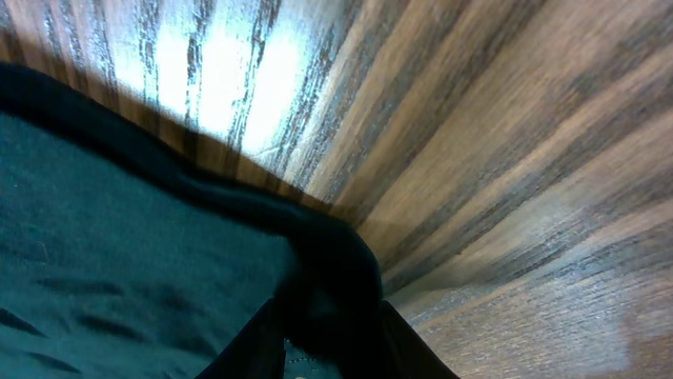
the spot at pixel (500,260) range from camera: 0.082 m
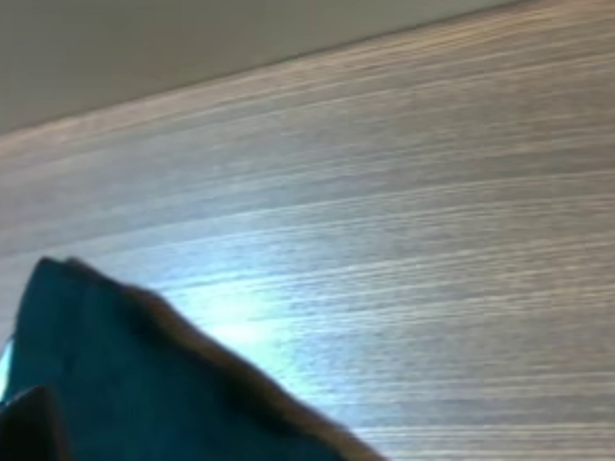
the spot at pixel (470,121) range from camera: 0.387 m
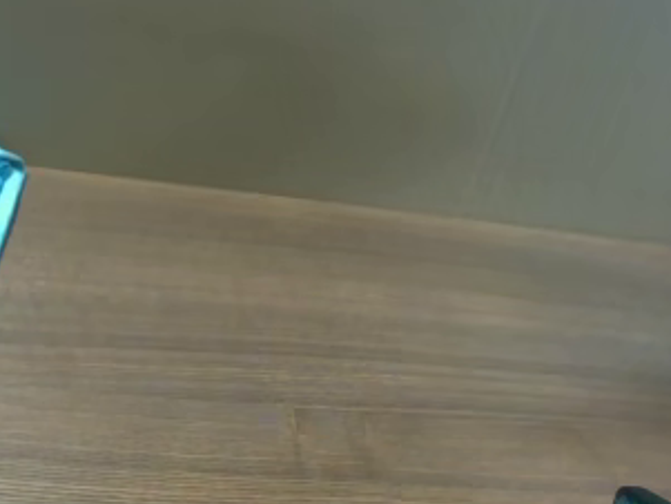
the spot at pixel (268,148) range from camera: 0.604 m
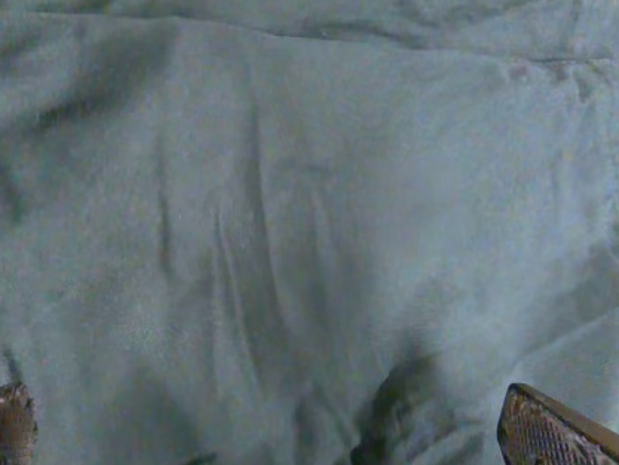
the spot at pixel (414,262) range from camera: 0.238 m
